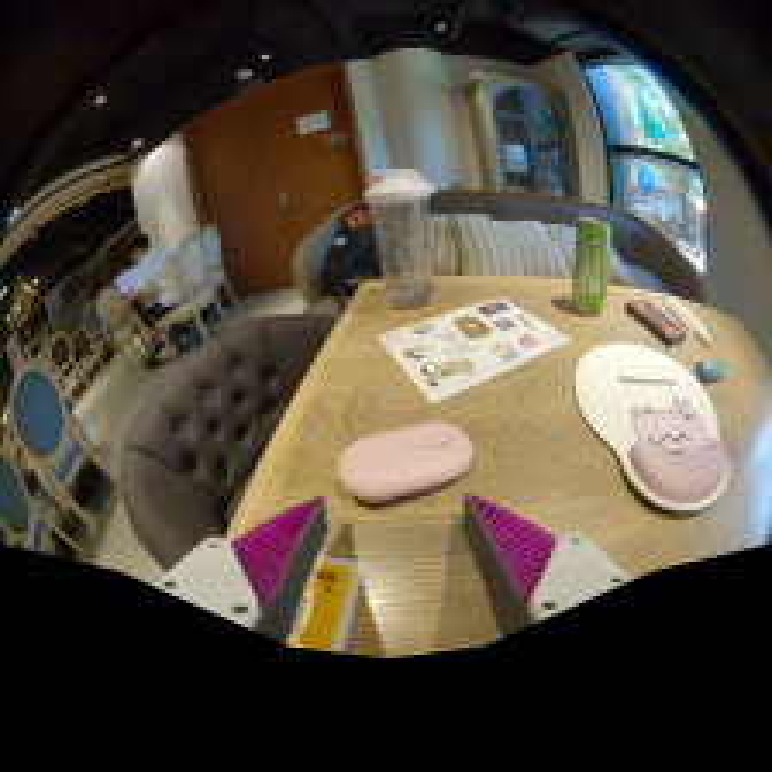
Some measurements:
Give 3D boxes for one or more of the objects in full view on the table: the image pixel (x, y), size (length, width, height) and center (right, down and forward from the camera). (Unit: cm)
pink computer mouse: [401, 463]; [10.1, 5.6, 2.2]; [1.5, 6.2, 23.1] cm

